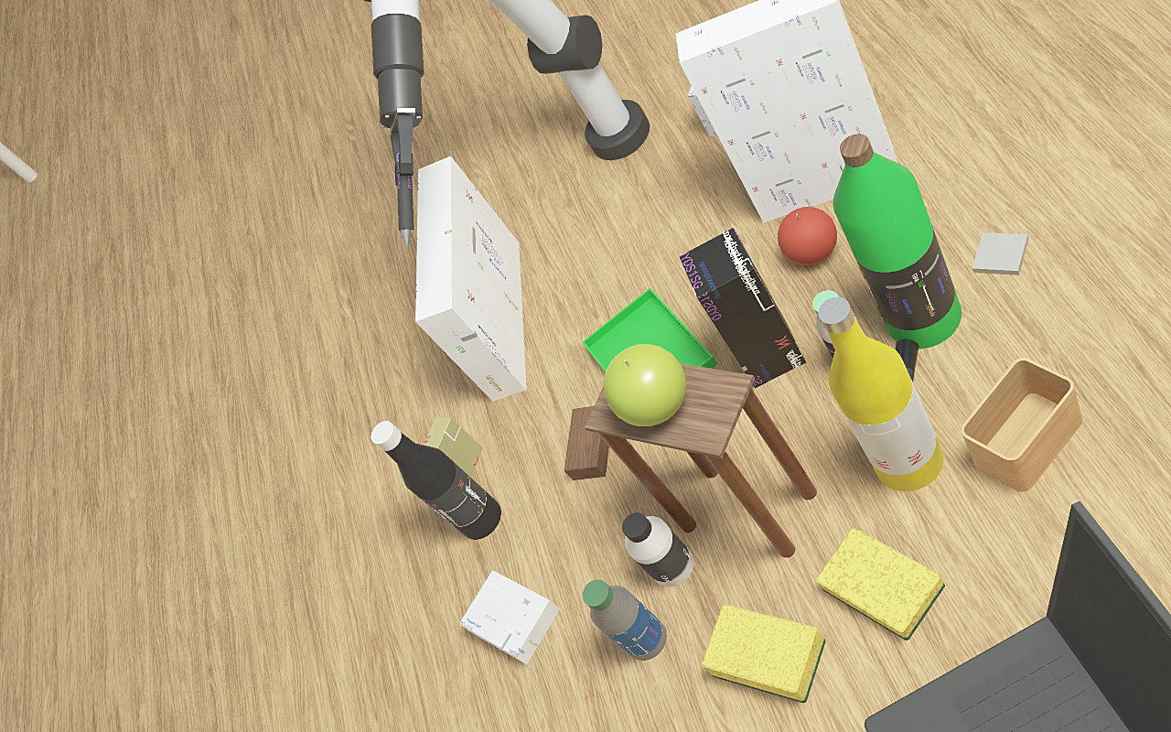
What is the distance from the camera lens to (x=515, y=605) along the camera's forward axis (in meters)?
1.439

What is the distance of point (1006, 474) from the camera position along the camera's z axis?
1.257 meters

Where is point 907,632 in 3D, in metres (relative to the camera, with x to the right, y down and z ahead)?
(0.327, 0.270, 1.233)

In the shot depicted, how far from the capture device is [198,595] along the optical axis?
1.717m

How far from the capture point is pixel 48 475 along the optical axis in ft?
6.611

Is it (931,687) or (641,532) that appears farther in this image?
(641,532)

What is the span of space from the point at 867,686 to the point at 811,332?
450 mm

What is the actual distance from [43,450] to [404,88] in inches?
42.18

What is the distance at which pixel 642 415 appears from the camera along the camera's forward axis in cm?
116.7

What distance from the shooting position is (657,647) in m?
1.349

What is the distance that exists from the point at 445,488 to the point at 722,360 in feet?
1.249

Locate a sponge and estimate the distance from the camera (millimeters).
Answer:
(880,583), 1260 millimeters

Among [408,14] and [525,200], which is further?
[525,200]

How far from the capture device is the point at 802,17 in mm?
1356

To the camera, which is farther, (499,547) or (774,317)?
(499,547)

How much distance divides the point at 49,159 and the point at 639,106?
1.454m

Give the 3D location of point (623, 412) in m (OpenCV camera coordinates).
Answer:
(0.037, 0.044, 1.172)

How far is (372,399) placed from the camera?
1.774 meters
